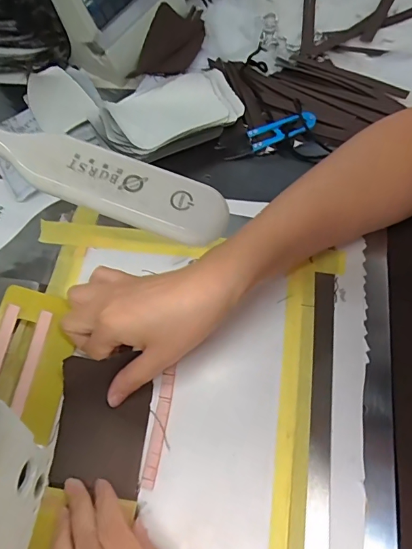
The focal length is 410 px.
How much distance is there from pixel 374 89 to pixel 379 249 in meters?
0.205

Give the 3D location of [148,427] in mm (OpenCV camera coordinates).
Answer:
(-45, 120, 322)

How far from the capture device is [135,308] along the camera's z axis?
0.300 m

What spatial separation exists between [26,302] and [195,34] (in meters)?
0.402

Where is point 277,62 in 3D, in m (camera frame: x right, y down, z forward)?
(0.083, -0.247, 0.477)

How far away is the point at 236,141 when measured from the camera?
1.414 feet

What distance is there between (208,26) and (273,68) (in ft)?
0.333

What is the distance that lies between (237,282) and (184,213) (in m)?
0.133

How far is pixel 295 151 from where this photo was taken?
1.406 feet

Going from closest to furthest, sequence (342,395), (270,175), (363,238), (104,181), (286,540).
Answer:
(104,181)
(286,540)
(342,395)
(363,238)
(270,175)

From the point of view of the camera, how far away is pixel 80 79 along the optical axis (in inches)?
18.92

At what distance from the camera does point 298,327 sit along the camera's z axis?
349 mm

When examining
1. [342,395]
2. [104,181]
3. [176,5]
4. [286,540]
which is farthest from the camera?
[176,5]

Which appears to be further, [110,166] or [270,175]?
[270,175]

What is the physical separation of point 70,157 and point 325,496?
0.277 metres

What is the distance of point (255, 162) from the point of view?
0.428 meters

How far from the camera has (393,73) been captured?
0.465m

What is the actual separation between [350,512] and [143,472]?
0.490 ft

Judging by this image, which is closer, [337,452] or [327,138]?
[337,452]

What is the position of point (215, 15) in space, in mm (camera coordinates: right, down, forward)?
(11, -306, 484)

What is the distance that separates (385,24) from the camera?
20.70 inches

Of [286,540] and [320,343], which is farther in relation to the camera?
[320,343]

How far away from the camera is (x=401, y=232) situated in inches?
14.55
